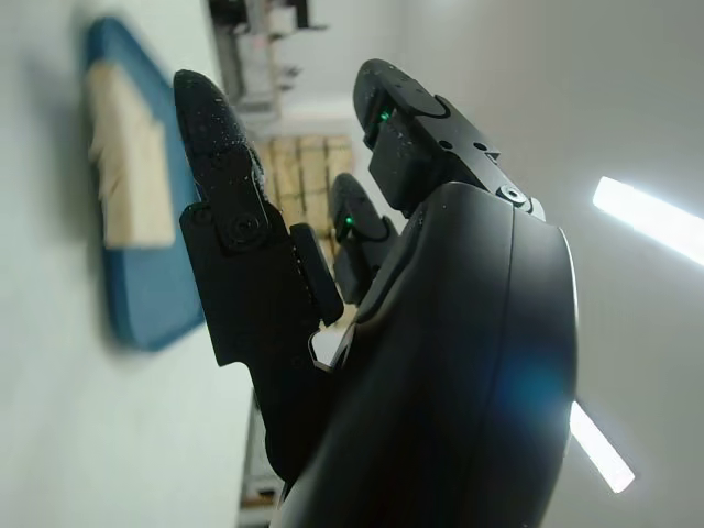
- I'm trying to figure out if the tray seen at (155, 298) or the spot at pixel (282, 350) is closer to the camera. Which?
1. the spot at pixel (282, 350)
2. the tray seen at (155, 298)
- 1
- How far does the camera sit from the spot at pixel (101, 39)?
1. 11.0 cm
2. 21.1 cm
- 2
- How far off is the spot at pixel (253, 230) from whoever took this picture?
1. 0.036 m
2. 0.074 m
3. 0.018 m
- 2
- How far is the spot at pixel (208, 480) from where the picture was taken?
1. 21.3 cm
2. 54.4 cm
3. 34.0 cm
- 3
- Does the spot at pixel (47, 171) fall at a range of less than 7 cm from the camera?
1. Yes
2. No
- 2
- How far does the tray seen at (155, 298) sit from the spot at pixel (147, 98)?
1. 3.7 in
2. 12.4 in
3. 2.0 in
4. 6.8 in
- 4
